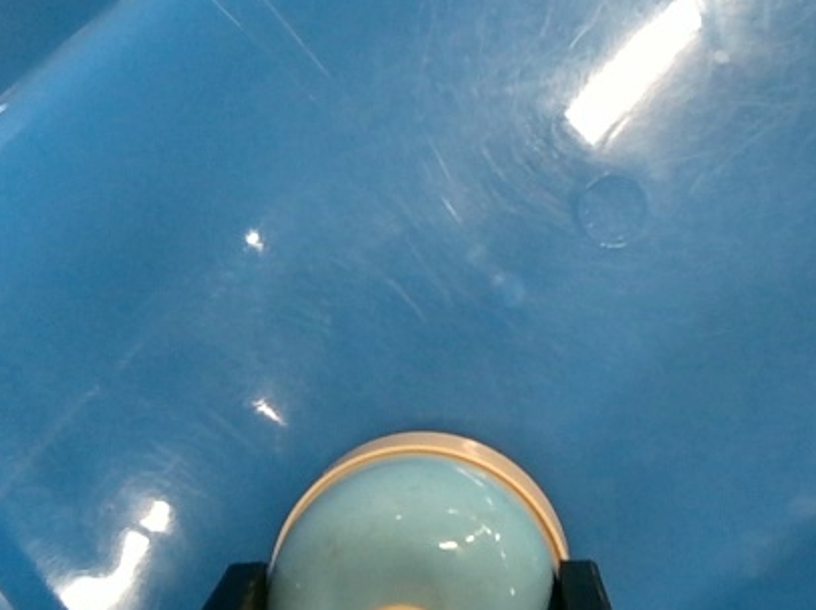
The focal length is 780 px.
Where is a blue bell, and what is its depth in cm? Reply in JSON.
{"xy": [420, 554], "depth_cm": 13.7}
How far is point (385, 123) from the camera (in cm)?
17.9
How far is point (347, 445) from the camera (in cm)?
18.1
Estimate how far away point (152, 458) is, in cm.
18.5
